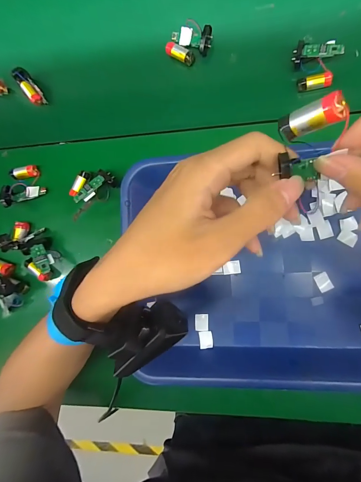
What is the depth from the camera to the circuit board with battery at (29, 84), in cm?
37.9
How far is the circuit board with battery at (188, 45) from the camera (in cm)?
35.5
